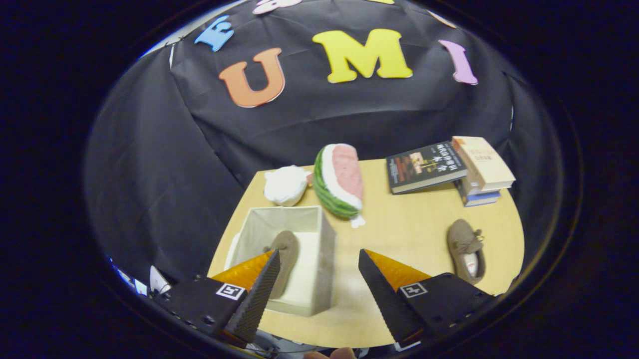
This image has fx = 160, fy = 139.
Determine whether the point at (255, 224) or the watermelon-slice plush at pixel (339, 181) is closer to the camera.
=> point at (255, 224)
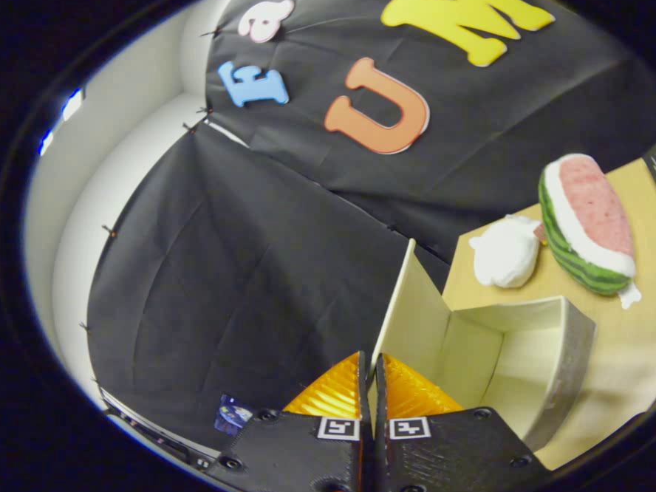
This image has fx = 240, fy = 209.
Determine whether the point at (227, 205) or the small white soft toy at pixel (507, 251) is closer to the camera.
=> small white soft toy at pixel (507, 251)
